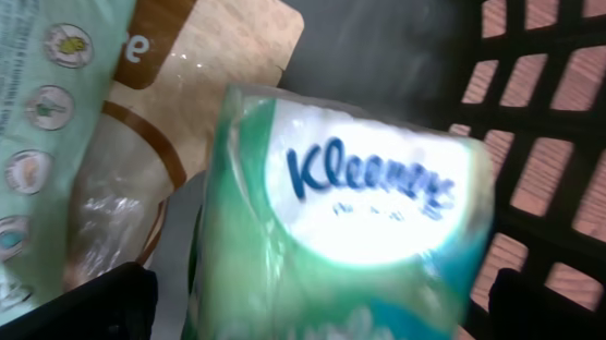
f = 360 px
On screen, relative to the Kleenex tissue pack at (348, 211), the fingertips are lower.
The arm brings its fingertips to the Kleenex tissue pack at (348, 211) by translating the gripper 0.006 meters right, 0.039 meters up and 0.023 meters back.
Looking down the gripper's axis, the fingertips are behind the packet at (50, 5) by 0.041 meters.
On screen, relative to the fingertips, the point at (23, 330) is lower.
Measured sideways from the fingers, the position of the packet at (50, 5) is 0.078 meters left.
